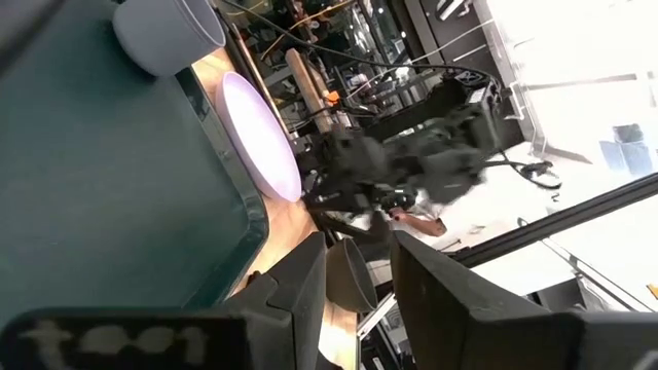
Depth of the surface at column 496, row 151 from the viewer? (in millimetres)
440mm
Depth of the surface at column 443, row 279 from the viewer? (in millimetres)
71mm
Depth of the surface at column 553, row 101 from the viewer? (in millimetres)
3845mm
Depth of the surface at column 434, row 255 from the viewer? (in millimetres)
86mm
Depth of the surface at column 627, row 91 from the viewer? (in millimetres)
2945mm
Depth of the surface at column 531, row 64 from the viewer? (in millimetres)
3961mm
